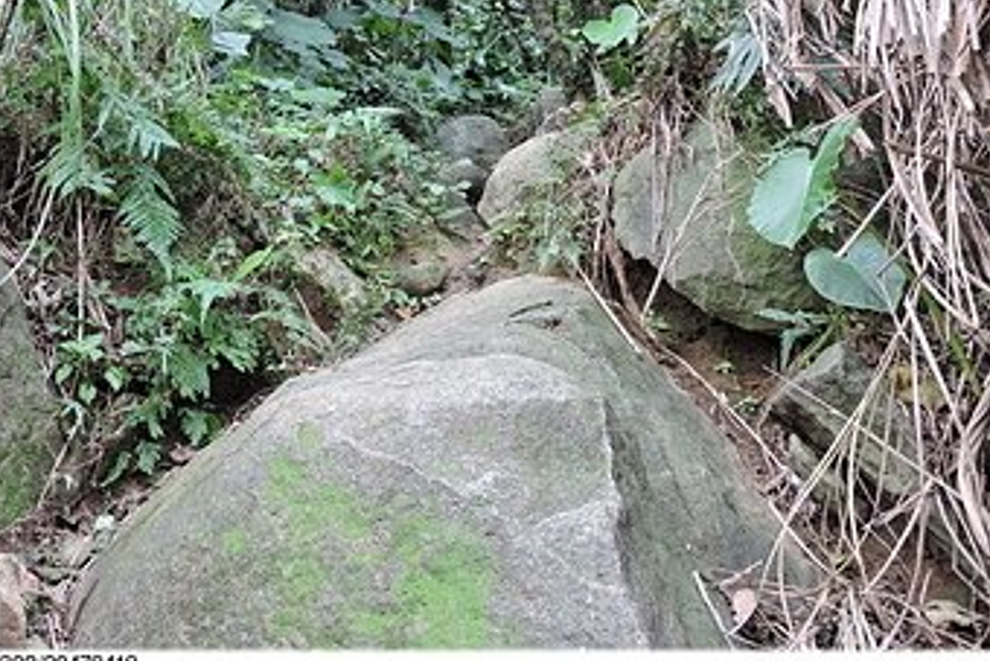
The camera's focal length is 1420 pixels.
What's the distance to the large boulder at x=446, y=499 from the camera position in centimetres? Answer in JSON.

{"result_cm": 226}

